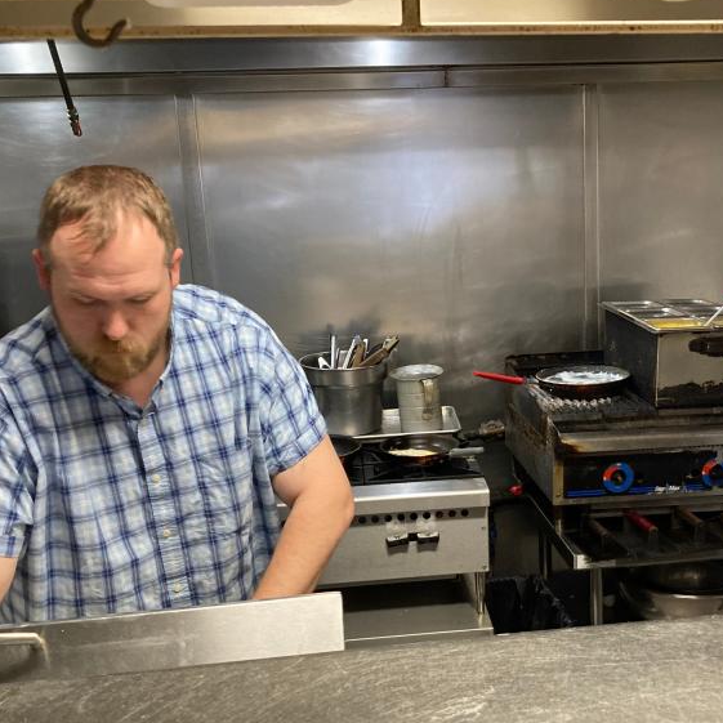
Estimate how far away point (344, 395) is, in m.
2.92
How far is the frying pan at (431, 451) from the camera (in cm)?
293.8
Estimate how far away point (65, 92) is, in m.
2.35
